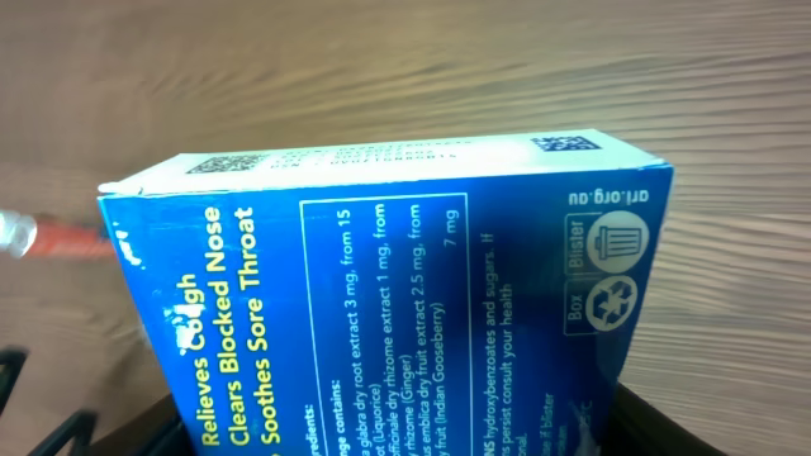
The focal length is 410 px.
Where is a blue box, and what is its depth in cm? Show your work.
Pixel: (387, 289)
Edges: (142, 317), (644, 289)
Size in the image = √((644 − 142)² + (317 − 289)²) = 503 px
Real size ≈ 7.9 cm
Depth = focal length × real size / size in the image = 410 × 7.9 / 503 = 6.4 cm
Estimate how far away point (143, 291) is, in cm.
6.4
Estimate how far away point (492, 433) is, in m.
0.07
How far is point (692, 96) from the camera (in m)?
0.31
